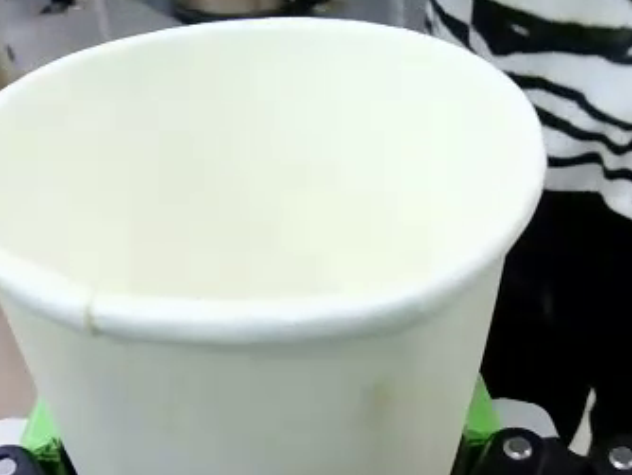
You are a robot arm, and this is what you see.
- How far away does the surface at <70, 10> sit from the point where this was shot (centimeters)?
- 382.5 centimeters
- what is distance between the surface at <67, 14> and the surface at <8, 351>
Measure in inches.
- 151.8 inches
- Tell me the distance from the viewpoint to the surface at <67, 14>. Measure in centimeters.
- 378.2 centimeters
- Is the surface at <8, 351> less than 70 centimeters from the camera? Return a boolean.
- true
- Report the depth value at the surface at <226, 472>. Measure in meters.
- 0.078 meters
